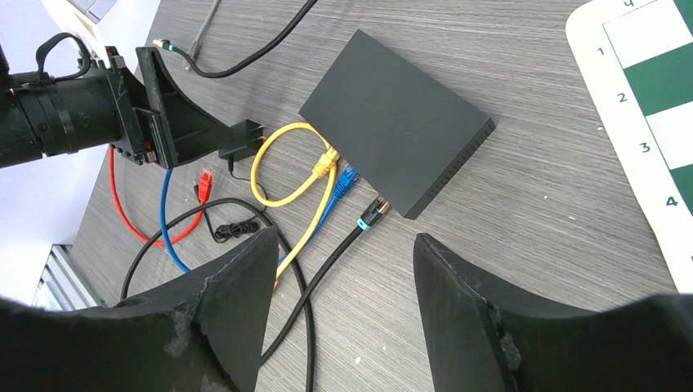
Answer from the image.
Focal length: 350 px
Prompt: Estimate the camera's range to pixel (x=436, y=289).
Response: I'd say 10.7 centimetres.

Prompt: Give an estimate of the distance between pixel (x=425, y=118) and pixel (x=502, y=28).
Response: It comes to 9.8 centimetres.

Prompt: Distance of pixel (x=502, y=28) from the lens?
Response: About 28.6 centimetres from the camera.

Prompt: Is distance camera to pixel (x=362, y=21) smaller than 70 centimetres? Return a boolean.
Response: True

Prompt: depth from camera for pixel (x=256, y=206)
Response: 40.3 centimetres, roughly.

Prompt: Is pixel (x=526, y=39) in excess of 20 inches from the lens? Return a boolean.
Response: False

